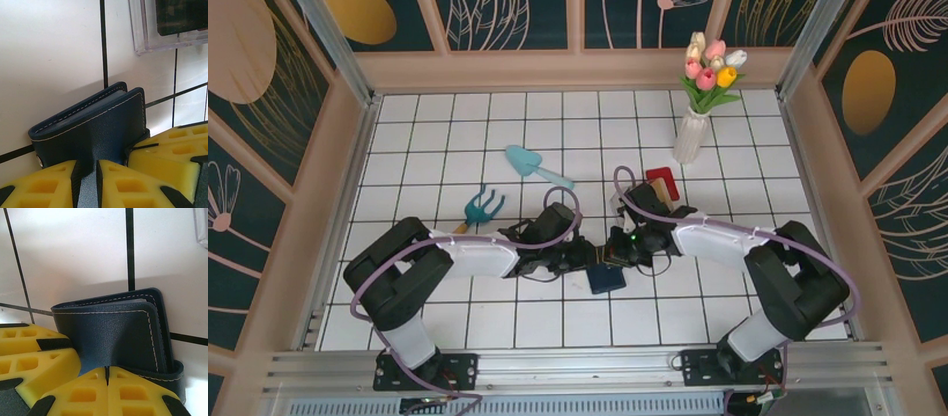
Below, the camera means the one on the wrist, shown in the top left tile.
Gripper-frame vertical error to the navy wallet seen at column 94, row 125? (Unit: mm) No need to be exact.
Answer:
up by 21
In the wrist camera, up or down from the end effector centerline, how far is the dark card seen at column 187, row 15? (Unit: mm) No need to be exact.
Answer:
up by 75
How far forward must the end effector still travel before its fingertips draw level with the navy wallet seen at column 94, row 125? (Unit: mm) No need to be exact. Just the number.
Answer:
9
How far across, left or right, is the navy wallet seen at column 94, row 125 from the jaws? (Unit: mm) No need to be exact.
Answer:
right by 4
